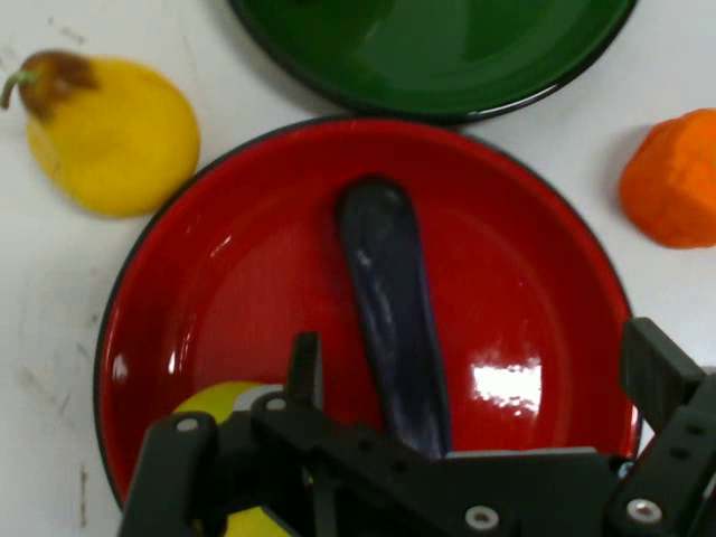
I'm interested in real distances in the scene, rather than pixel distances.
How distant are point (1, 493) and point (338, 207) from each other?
0.667 feet

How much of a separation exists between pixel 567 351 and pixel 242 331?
15.4 centimetres

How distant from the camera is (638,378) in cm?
17.2

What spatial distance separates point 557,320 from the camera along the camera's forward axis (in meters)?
0.321

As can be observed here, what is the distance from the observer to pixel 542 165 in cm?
34.2

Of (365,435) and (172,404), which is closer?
(365,435)

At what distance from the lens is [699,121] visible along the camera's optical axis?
0.301 meters

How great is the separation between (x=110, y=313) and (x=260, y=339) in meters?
0.068

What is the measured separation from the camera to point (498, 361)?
1.057ft

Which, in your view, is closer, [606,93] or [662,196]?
[662,196]

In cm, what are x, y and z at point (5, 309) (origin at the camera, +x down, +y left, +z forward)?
(2.0, 16.8, 32.5)

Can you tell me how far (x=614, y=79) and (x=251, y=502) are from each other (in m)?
0.298

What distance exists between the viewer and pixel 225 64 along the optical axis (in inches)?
13.63

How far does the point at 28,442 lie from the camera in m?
0.316

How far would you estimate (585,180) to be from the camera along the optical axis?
0.341 metres

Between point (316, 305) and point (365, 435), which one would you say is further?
point (316, 305)

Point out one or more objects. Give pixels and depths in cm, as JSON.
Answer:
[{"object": "green fruit", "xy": [225, 397], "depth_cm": 25.9}, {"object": "eggplant", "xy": [391, 313], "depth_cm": 29.3}]

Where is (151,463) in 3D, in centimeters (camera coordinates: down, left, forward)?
(3.3, 3.5, 11.6)
